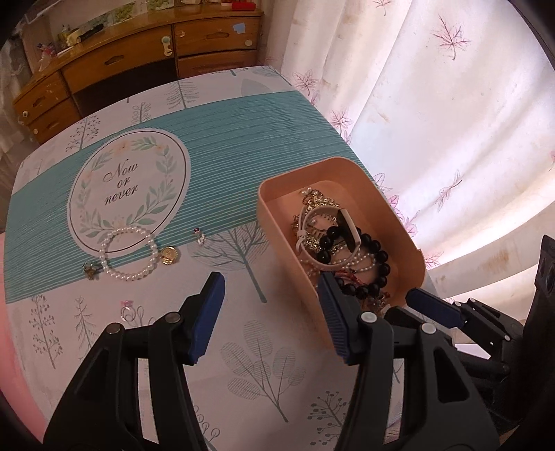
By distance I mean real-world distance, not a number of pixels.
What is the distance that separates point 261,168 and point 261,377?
0.794ft

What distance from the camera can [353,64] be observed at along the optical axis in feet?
1.193

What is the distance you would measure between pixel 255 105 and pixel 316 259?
0.886 ft

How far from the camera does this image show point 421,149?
29.5cm

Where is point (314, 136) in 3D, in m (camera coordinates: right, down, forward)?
(0.065, -0.125, 0.308)

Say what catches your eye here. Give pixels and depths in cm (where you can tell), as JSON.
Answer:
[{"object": "ring", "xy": [127, 311]}, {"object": "gold ornament", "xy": [319, 201]}, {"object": "gold round charm", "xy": [169, 256], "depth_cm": 20.1}, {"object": "peach tray", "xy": [409, 250], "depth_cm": 20.0}, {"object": "desk", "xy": [243, 347], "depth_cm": 17.6}, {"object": "leaf-patterned curtain", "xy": [434, 104], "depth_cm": 22.5}]

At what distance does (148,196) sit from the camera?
229 mm

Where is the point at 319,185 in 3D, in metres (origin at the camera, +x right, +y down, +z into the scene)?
(0.061, -0.041, 0.265)

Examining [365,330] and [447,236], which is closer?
[365,330]

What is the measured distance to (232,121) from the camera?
0.985ft

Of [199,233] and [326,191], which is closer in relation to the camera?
[199,233]

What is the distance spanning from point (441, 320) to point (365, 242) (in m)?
0.128

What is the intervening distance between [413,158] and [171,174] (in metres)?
0.400

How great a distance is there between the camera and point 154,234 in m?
0.211

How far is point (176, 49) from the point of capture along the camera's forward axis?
568 mm

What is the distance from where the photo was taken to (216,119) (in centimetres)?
29.8

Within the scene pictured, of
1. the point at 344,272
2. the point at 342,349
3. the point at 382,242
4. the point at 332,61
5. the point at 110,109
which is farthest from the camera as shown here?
the point at 332,61

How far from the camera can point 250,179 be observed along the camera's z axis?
25.7 centimetres
